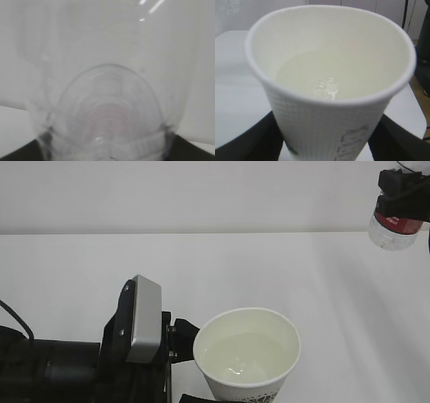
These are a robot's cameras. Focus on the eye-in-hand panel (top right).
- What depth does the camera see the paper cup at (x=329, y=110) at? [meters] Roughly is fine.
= 0.06
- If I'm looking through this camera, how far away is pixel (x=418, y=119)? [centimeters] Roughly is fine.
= 27
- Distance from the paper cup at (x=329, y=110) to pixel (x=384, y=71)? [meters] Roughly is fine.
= 0.06
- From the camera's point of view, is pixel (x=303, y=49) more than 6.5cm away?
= yes
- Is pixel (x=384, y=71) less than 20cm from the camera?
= yes
